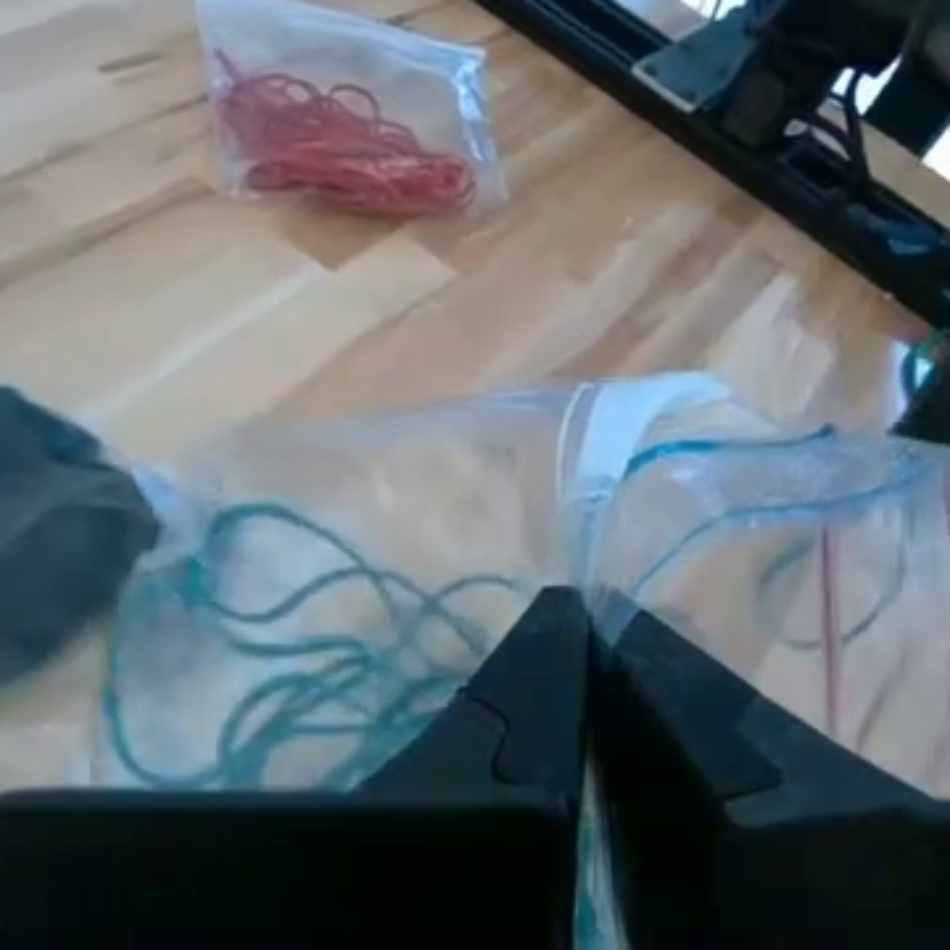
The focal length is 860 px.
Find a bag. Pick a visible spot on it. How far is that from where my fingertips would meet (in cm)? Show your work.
Where the fingertips would meet: pixel (557, 631), depth ≈ 11.0 cm
Bag: pixel (349, 106), depth ≈ 44.1 cm
Forward = object depth - fingertip depth = 44.1 - 11.0 = 33.1 cm
Right of the fingertips ≈ -7.7 cm
Down from the fingertips ≈ -21.3 cm
Total distance = √(forward² + right² + down²) = √(33.1² + (-7.7)² + (-21.3)²) = 40.1 cm
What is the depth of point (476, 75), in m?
0.497
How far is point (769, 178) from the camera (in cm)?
54.0
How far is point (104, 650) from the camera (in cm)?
28.1
